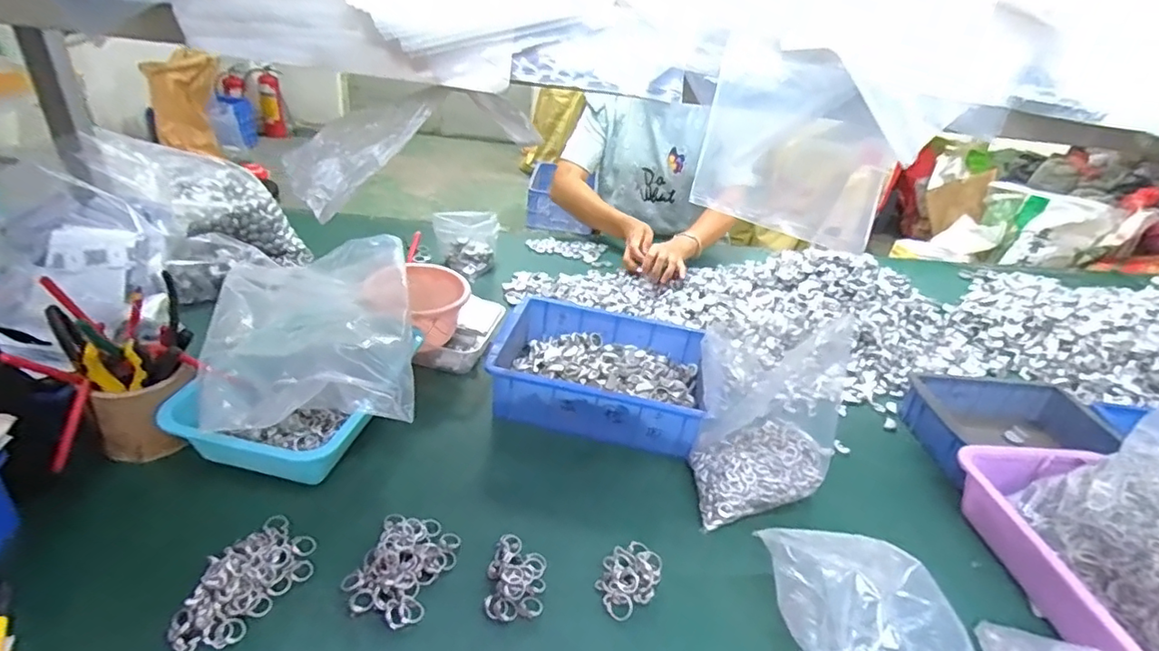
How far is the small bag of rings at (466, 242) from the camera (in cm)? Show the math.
Edge pixels: (472, 211), (472, 282)
Real span ≈ 13.5 cm
Apparent span = 282 - 211 = 71 px
Focal length ≈ 560 px
Depth = focal length × real span / apparent span = 560 × 13.5 / 71 = 106.5 cm
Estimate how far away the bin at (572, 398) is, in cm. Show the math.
Edge pixels: (483, 364), (704, 412)
Real span ≈ 32.0 cm
Apparent span = √((704 - 483)² + (412 - 364)²) = 226 px
Depth = focal length × real span / apparent span = 560 × 32.0 / 226 = 79.3 cm
